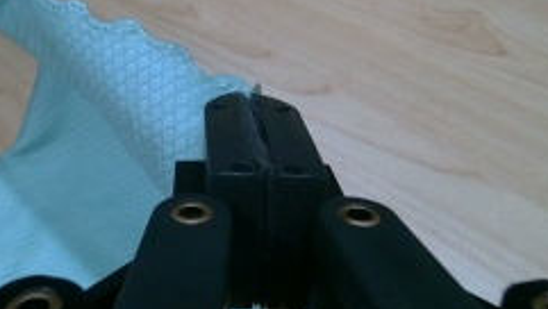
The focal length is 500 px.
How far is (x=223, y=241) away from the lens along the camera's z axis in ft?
0.212

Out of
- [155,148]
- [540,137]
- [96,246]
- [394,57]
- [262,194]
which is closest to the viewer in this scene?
[262,194]

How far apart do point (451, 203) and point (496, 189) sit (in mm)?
18

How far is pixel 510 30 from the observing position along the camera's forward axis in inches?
9.12

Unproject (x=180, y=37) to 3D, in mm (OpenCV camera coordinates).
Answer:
(-46, -57, 234)

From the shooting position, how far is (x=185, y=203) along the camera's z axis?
72 millimetres

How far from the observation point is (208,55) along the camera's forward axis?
22.8cm

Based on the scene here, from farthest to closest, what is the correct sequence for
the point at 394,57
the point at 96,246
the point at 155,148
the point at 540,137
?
the point at 394,57 → the point at 540,137 → the point at 96,246 → the point at 155,148

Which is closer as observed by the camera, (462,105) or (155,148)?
(155,148)

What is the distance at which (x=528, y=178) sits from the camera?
19.4 centimetres

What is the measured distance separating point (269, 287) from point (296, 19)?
7.11 inches

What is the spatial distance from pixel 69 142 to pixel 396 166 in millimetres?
124

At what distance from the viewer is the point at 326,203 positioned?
0.076 meters

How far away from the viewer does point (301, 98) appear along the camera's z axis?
21.4cm

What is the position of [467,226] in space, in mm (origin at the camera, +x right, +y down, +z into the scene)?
(66, 24, 184)

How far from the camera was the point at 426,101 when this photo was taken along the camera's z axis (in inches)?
8.34

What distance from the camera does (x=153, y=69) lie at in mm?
115

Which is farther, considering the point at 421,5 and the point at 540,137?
the point at 421,5

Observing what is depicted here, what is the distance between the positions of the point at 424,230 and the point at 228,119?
113 mm

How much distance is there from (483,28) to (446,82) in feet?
0.124

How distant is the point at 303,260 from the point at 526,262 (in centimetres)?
12.5

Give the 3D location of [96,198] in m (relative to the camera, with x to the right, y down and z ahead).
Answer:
(-0.063, 0.016, 0.170)
